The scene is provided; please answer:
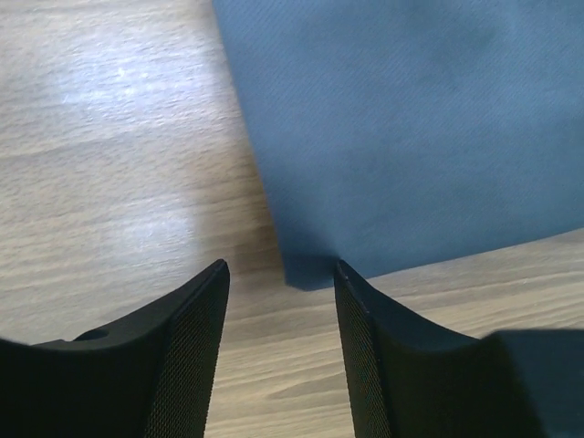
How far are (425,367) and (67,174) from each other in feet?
0.49

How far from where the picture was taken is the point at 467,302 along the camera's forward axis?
18.2cm

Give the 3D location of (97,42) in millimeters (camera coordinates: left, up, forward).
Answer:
(70, 64, 125)

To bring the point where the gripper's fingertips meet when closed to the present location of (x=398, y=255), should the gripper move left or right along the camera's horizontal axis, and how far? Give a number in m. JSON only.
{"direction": "right", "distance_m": 0.055}

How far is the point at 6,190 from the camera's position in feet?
0.47

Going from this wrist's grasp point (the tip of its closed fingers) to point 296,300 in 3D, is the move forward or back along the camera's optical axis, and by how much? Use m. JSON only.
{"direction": "forward", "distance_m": 0.024}

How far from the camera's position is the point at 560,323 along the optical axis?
194 mm

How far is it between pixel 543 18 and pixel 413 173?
0.243 feet

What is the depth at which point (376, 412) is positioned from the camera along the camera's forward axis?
7.2 centimetres

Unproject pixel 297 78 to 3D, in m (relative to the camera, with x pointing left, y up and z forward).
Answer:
(-0.001, 0.055, 0.135)

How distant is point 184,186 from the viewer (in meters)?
0.15

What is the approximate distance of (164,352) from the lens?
0.242 feet

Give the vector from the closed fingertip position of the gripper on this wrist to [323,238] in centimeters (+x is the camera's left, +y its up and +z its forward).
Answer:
(-1.9, 1.2, 1.1)

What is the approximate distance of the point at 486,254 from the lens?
17.3 centimetres

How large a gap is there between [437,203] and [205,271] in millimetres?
103

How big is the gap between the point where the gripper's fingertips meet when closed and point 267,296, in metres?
0.03

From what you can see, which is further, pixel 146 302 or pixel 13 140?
pixel 146 302

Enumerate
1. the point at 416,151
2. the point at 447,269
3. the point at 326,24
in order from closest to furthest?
the point at 326,24 < the point at 416,151 < the point at 447,269

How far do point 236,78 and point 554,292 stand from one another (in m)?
0.19

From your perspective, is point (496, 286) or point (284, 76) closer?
point (284, 76)

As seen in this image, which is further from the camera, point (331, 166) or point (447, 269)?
point (447, 269)

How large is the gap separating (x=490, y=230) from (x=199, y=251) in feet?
0.44

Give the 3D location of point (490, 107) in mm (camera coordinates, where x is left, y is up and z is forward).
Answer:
(-81, 48, 145)

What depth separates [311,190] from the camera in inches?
5.94

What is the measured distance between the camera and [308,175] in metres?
0.15

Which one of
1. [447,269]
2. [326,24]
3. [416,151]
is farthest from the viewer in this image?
[447,269]

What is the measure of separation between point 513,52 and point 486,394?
0.487ft
